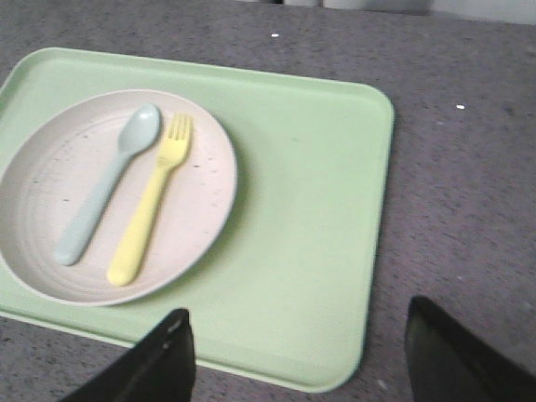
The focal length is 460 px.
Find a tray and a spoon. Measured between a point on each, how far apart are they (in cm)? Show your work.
Tray: pixel (275, 296), depth ≈ 34.5 cm
Spoon: pixel (140, 133), depth ≈ 41.4 cm
Offset in the image plane ≈ 18.3 cm
Depth offset = 41.4 − 34.5 = 6.9 cm
Straight-line distance = √(offset in the image plane² + depth offset²) = √(18.3² + 6.9²) = 19.6 cm
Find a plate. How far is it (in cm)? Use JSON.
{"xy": [48, 180], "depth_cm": 40.8}
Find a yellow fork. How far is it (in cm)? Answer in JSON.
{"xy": [174, 147], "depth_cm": 41.0}
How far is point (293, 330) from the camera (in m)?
0.33
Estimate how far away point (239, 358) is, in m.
0.32
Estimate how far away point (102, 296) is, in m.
0.34
